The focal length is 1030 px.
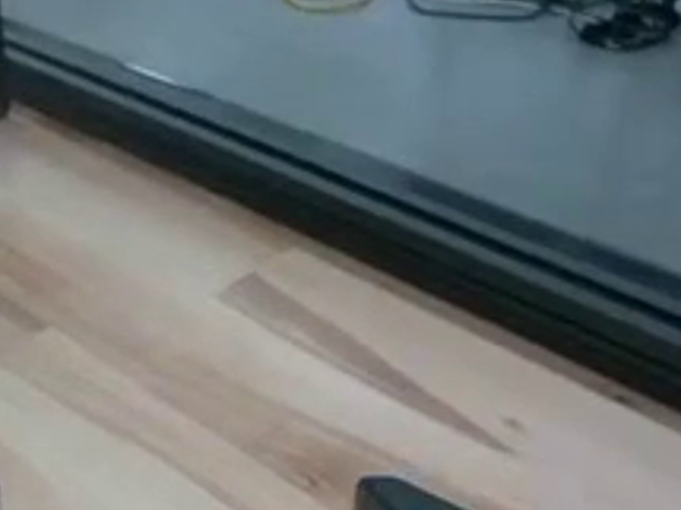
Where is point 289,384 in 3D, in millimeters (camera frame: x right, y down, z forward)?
(-15, 38, 304)

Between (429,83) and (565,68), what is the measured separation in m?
0.34

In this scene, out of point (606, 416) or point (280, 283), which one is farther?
point (280, 283)

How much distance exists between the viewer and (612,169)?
2.29m

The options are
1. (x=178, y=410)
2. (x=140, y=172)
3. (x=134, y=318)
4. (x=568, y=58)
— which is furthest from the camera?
(x=568, y=58)

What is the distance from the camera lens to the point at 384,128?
93.63 inches

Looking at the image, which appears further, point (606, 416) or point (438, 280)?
point (438, 280)

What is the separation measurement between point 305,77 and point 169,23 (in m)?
0.46

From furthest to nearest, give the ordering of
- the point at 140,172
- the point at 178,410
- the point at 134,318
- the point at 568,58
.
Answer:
1. the point at 568,58
2. the point at 140,172
3. the point at 134,318
4. the point at 178,410

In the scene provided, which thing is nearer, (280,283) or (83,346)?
(83,346)

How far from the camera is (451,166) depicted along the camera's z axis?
226.0 centimetres

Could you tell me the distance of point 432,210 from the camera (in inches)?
14.16

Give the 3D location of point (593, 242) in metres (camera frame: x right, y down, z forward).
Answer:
(0.440, -0.017, 2.046)

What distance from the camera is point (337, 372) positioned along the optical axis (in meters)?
0.31

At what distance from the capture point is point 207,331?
32.1 centimetres

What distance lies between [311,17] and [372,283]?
259.7 cm

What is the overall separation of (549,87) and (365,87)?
16.29 inches

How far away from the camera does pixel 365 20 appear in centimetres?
286.2

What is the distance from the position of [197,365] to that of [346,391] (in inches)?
1.72

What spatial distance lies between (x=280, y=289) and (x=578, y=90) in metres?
2.35

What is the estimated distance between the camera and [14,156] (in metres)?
0.40

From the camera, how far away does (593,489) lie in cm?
28.3

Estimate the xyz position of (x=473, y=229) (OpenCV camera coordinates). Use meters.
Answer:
(0.040, -0.007, 0.353)
